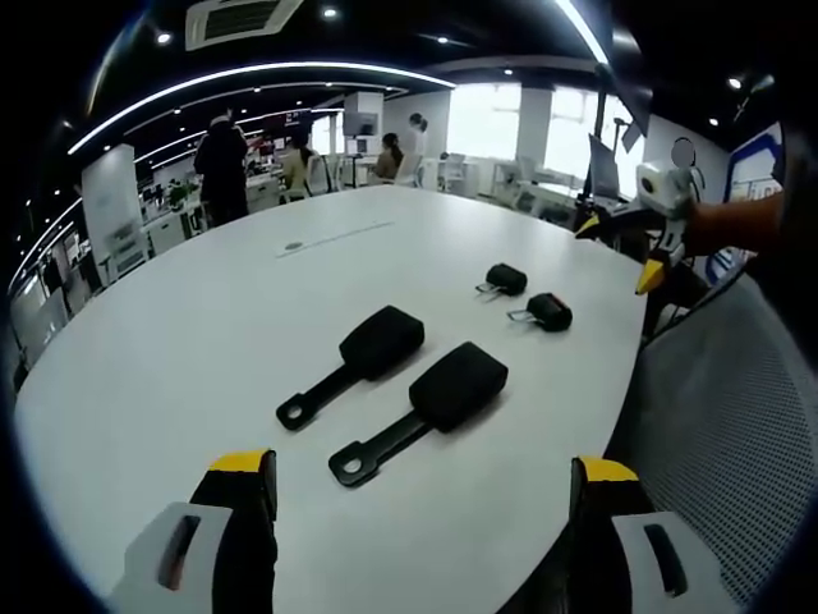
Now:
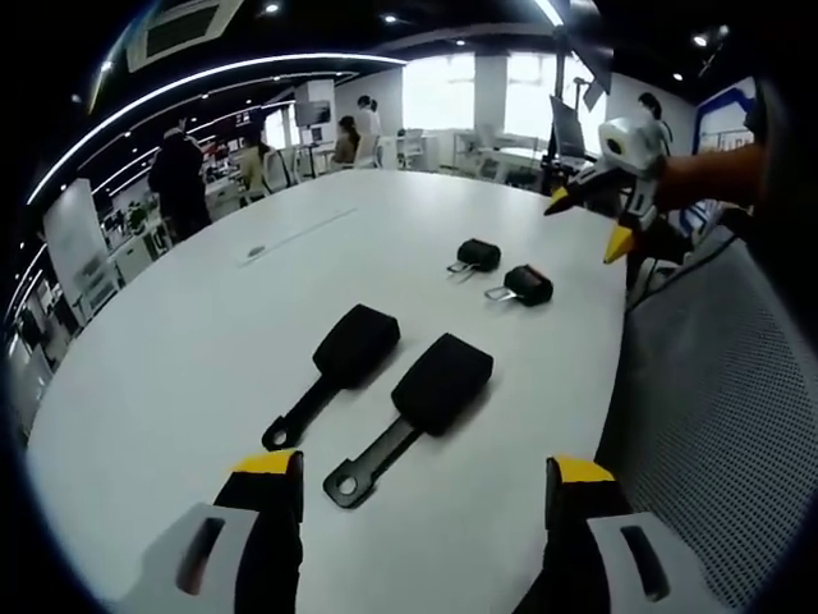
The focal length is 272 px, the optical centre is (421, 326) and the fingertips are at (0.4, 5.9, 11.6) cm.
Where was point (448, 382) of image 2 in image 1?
[463, 383]
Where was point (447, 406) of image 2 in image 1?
[460, 406]
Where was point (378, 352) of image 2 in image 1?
[402, 350]
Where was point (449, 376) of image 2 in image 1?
[465, 380]
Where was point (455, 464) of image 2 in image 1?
[462, 460]
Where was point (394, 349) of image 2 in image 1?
[417, 350]
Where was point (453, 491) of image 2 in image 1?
[454, 486]
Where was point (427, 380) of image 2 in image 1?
[444, 381]
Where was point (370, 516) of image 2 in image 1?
[372, 497]
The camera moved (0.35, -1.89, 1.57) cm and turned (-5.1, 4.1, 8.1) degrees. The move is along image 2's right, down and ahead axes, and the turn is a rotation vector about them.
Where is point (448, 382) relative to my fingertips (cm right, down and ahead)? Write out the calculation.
In image 1: (463, 383)
Lens distortion: small
With the camera's turn undone = (463, 383) rotated by (5.1, -4.1, -8.1) degrees = (449, 353)
Shift in y = 353 - 382 = -29 px
Pixels from centre = 353 - 326 = 27 px
Depth = (focal length * move down - pixels from centre * move ahead) / shift = (272 * (-1.89) - 27 * 1.57) / (-29) = (-514.08 - 42.39) / (-29) = -556.47 / (-29) = 19.2 cm
Right of the camera = (x - centre x) * depth / focal length = (448 - 421) * 19.2 / 272 = 1.9 cm
Down from the camera = (y - centre y) * depth / focal length = (382 - 326) * 19.2 / 272 = 4.0 cm
Offset = (right, down, depth) - fingertips = (1.9, 4.0, 19.2) - (0.4, 5.9, 11.6) = (1.5, -1.9, 7.6) cm
Is that point where the fingertips would close? no
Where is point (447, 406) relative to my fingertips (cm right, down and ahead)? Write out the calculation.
In image 1: (460, 406)
Lens distortion: small
With the camera's turn undone = (460, 406) rotated by (5.1, -4.1, -8.1) degrees = (449, 375)
Shift in y = 375 - 406 = -31 px
Pixels from centre = 375 - 326 = 49 px
Depth = (focal length * move down - pixels from centre * move ahead) / shift = (272 * (-1.89) - 49 * 1.57) / (-31) = (-514.08 - 76.93) / (-31) = -591.01 / (-31) = 19.1 cm
Right of the camera ≈ 1.9 cm
Down from the camera ≈ 5.8 cm
Offset = (right, down, depth) - fingertips = (1.9, 5.8, 19.1) - (0.4, 5.9, 11.6) = (1.5, -0.1, 7.5) cm
Is that point where the fingertips would close? no
